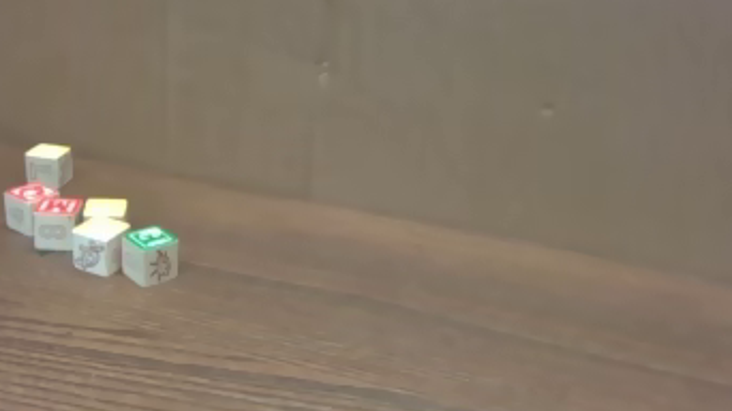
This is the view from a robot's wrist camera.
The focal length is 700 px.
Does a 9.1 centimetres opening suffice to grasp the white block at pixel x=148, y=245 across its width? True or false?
true
